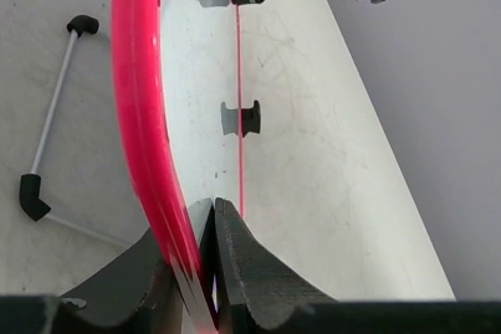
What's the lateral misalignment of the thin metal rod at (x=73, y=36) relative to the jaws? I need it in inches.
3.5 in to the left.
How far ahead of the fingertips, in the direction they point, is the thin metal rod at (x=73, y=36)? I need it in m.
0.196 m.
